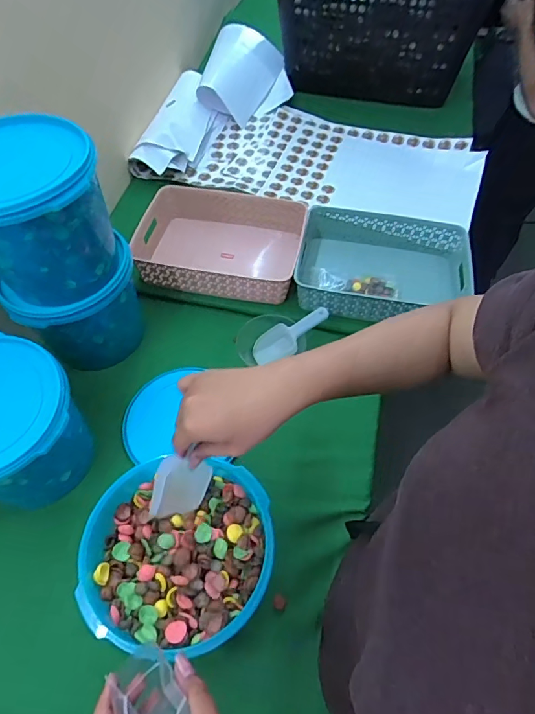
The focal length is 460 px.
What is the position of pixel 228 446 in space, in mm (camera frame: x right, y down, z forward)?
(-35, 82, 423)

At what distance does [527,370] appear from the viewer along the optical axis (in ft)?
1.056

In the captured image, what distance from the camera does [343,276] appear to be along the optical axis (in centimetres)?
90.7

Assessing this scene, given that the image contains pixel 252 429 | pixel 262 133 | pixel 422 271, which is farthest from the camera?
pixel 262 133

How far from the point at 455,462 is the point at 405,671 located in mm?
142

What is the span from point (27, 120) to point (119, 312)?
0.957 feet

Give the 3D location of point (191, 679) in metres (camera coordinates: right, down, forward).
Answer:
(-0.057, 0.240, 0.343)

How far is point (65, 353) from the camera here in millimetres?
791

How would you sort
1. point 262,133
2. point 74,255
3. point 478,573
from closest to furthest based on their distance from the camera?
point 478,573 < point 74,255 < point 262,133

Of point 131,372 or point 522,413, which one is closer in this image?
point 522,413

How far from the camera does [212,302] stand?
0.894 meters

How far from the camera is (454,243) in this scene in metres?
0.952

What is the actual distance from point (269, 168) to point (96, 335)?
626mm

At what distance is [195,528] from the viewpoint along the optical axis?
1.819ft

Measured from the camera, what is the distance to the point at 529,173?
4.393ft

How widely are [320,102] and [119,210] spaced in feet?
2.294

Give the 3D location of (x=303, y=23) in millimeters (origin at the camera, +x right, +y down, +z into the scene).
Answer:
(90, -837, 1154)

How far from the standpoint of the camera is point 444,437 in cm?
36.3

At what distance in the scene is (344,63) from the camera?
1245 mm

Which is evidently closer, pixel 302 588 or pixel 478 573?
pixel 478 573

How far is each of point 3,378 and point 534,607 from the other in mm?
624

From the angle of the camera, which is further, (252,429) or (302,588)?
(302,588)

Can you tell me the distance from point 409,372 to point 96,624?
40.8 cm
